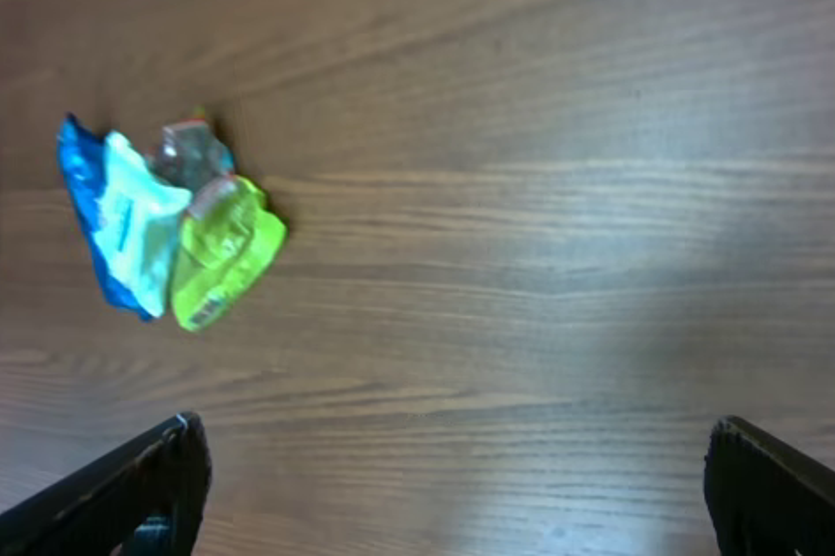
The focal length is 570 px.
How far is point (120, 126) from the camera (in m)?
0.537
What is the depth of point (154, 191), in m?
0.431
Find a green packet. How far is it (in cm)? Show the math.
Position in the image: (233, 235)
Edges: (172, 291), (265, 198)
Span in the image = √((265 - 172)² + (291 - 198)²) = 132 px
Physical span ≈ 10.9 cm
Distance = focal length × physical span / span in the image = 570 × 10.9 / 132 = 47.1 cm
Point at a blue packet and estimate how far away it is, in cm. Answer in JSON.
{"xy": [80, 143], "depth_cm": 49.6}
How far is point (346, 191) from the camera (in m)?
0.455
